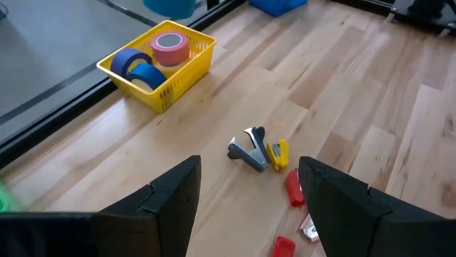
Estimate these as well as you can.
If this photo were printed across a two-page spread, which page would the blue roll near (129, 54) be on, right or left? left
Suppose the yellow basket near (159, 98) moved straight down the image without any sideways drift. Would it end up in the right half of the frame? no
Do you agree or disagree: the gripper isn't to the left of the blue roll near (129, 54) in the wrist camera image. agree
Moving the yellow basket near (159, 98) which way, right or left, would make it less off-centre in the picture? right
